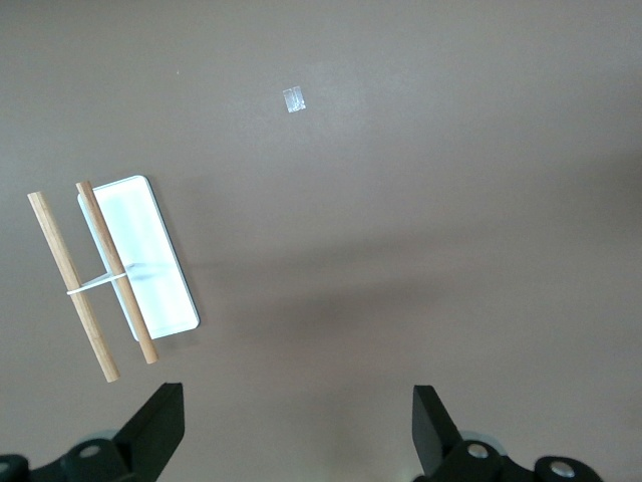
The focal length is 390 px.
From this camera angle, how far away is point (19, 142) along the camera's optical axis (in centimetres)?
55.7

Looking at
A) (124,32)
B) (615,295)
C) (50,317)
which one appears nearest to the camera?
(124,32)

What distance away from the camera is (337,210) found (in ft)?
1.834

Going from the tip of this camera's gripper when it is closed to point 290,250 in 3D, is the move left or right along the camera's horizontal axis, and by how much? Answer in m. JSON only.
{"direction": "left", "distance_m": 0.039}

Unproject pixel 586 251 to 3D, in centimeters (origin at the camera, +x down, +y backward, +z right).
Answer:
(0.9, -55.7, 37.9)

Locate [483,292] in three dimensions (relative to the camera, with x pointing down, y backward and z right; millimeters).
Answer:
(70, -575, 236)

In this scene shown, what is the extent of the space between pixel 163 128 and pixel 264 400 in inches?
17.40

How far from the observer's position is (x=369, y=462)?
641 millimetres

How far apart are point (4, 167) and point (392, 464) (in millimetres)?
756

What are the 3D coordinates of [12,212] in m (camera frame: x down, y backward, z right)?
(-0.050, -0.578, -0.467)

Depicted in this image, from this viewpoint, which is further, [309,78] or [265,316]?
[265,316]

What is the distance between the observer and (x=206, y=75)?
1.734 ft

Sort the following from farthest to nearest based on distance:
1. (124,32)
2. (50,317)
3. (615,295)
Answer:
(50,317) → (615,295) → (124,32)

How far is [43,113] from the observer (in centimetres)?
54.8

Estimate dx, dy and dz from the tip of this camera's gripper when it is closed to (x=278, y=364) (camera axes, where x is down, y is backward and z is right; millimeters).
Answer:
(124, -447, -62)

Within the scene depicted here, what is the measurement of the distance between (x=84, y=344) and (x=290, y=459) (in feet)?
1.256

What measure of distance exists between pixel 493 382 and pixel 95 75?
2.416ft

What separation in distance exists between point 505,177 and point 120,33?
56.2 cm

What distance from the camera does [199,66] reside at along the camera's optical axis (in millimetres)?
526

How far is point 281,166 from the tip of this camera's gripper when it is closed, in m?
0.426

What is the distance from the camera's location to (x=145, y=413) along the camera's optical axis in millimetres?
125

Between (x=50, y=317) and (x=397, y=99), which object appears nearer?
(x=397, y=99)

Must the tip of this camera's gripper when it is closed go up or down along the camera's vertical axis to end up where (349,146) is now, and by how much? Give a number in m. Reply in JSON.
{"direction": "up", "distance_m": 0.200}

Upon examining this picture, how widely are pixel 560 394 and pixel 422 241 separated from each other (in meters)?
0.331

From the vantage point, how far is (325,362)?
0.607 meters

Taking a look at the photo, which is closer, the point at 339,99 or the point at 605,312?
the point at 339,99

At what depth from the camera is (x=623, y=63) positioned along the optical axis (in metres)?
0.506
